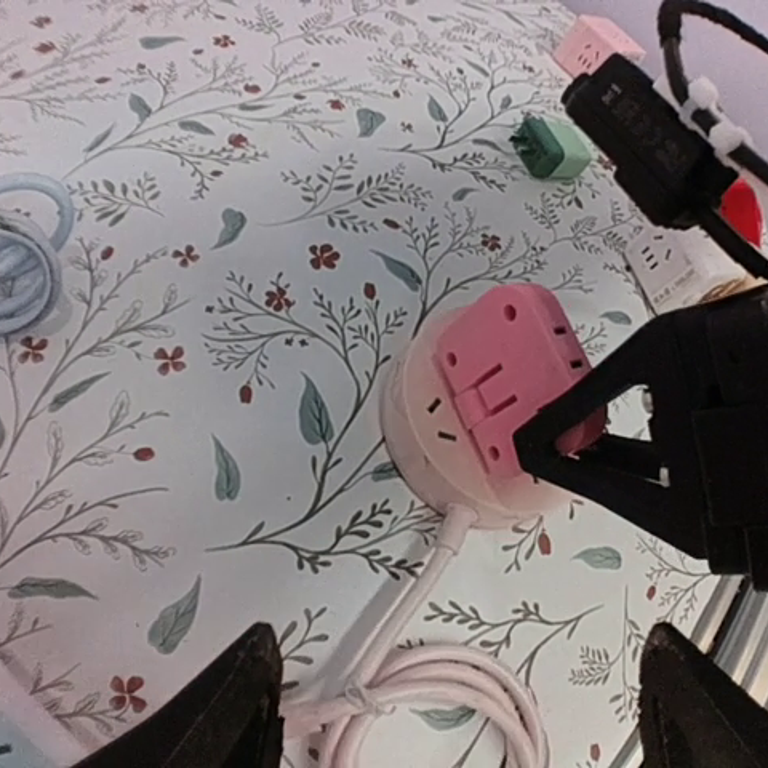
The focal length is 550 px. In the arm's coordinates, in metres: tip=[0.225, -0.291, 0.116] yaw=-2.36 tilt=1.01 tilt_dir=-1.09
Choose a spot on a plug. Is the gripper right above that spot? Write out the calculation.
Plug: at (498, 376)
Where the gripper would land: (330, 651)
Offset right in the image ≈ 0.039 m
Offset up in the image ≈ 0.096 m
Image right, in the arm's axes = (cos(yaw), sin(yaw)) = (cos(-2.36), sin(-2.36)) = (-0.710, -0.704)
Image up, in the arm's axes = (-sin(yaw), cos(yaw)) = (0.704, -0.710)
Move = offset right * image right + offset up * image up = 0.039 * (-0.710, -0.704) + 0.096 * (0.704, -0.710) = (0.040, -0.096) m
New position = tip + move = (0.225, -0.291) + (0.040, -0.096) = (0.265, -0.387) m
Distance to move = sqrt(0.040^2 + (-0.096)^2) = 0.104 m
Lined up (within 0.02 m)? 0.104 >= 0.02, so no
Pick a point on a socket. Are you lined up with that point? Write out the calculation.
Socket: at (426, 440)
Where the gripper would land: (330, 651)
Offset right in the image ≈ 0.028 m
Offset up in the image ≈ 0.084 m
Image right, in the arm's axes = (cos(yaw), sin(yaw)) = (cos(-2.36), sin(-2.36)) = (-0.710, -0.704)
Image up, in the arm's axes = (-sin(yaw), cos(yaw)) = (0.704, -0.710)
Move = offset right * image right + offset up * image up = 0.028 * (-0.710, -0.704) + 0.084 * (0.704, -0.710) = (0.039, -0.079) m
New position = tip + move = (0.225, -0.291) + (0.039, -0.079) = (0.264, -0.370) m
Distance to move = sqrt(0.039^2 + (-0.079)^2) = 0.088 m
Lined up (within 0.02 m)? 0.088 >= 0.02, so no
